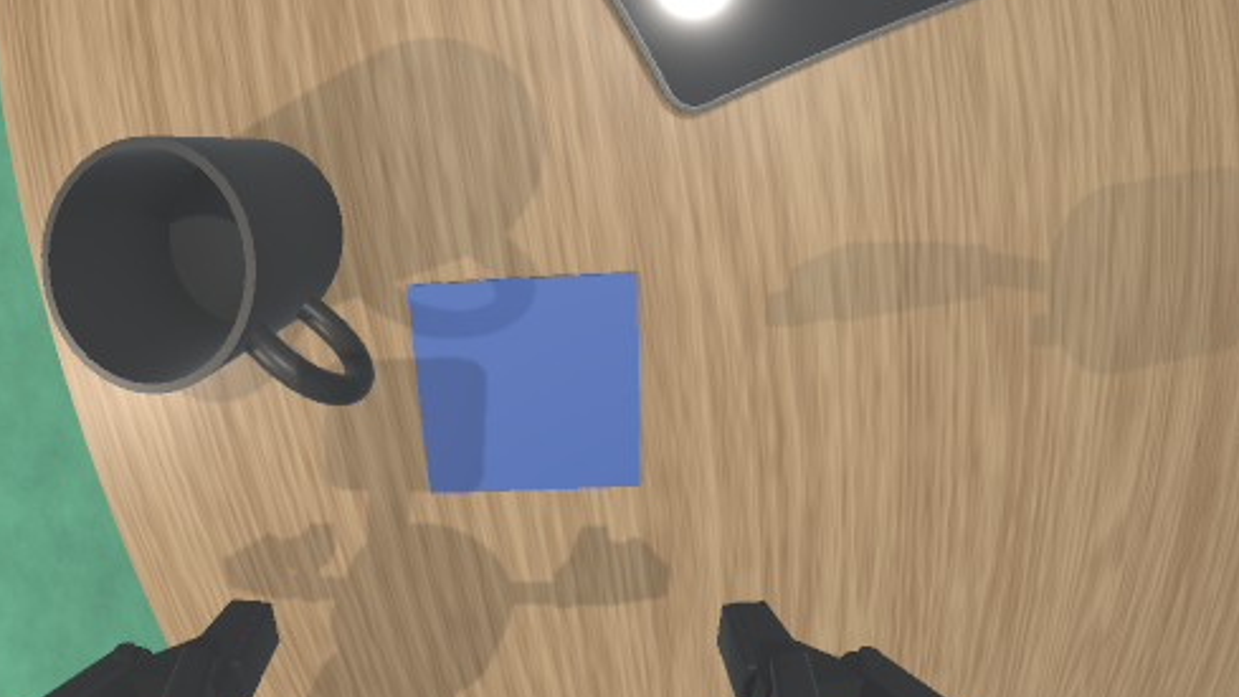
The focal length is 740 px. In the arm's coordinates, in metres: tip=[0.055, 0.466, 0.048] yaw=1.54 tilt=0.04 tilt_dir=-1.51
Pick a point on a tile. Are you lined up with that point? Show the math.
Tile: at (528, 381)
Where the gripper would land: (528, 410)
Gap right in the picture ≈ 0.000 m
Gap up in the picture ≈ 0.011 m
Picture right, in the arm's axes = (cos(yaw), sin(yaw)) = (cos(1.54), sin(1.54)) = (0.031, 1.000)
Picture up, in the arm's axes = (-sin(yaw), cos(yaw)) = (-1.000, 0.031)
Move = gap right × picture right + gap up × picture up = 0.000 × (0.031, 1.000) + 0.011 × (-1.000, 0.031) = (-0.011, 0.000) m
New position = tip + move = (0.055, 0.466) + (-0.011, 0.000) = (0.044, 0.466) m
Distance to move = √((-0.011)² + 0.000²) = 0.011 m
Lined up (within 0.02 m)? 0.011 < 0.02, so yes
